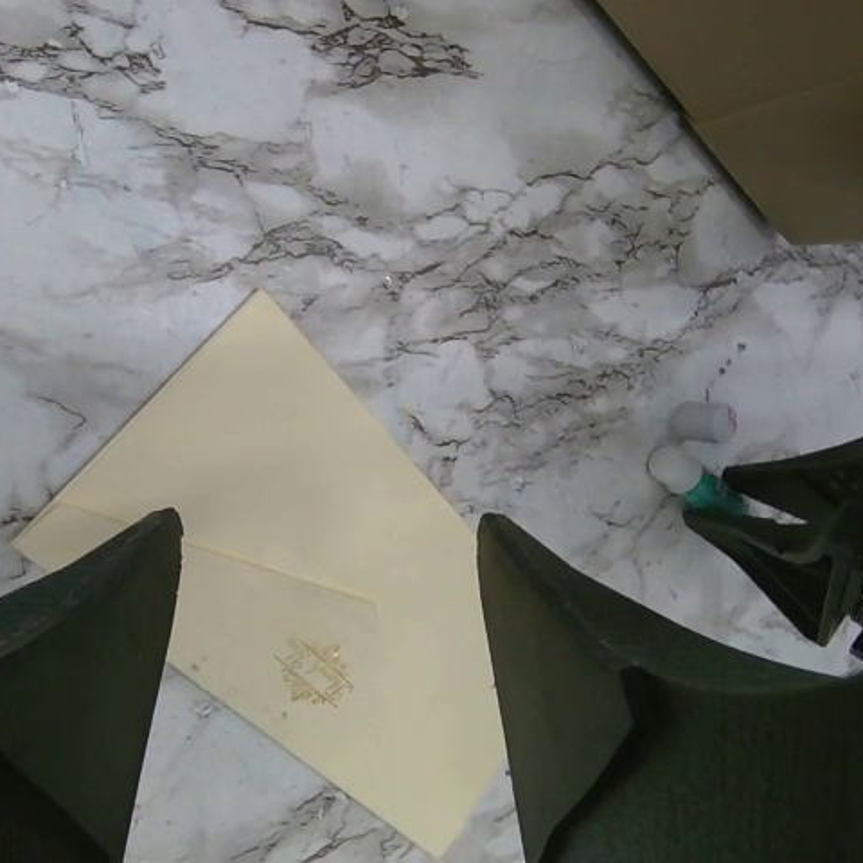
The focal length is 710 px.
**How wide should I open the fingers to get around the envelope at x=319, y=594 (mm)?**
About 111 mm

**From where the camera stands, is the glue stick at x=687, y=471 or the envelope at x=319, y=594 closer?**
The envelope

